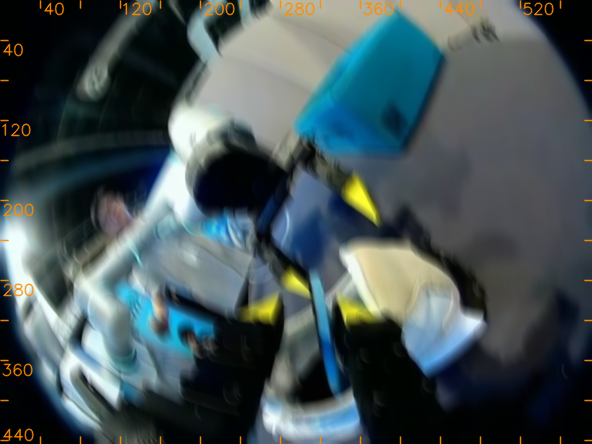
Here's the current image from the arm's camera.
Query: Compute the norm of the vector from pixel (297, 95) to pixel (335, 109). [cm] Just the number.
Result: 150.0
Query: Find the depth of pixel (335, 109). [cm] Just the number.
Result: 25.4
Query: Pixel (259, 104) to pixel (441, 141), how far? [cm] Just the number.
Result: 167.0
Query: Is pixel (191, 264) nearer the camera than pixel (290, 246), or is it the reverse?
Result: pixel (290, 246)
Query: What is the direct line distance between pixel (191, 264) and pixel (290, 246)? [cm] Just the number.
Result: 57.0
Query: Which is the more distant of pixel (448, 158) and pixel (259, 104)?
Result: pixel (259, 104)
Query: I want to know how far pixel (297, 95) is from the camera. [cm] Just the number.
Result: 140.1
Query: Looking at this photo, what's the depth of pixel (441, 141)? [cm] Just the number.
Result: 20.0
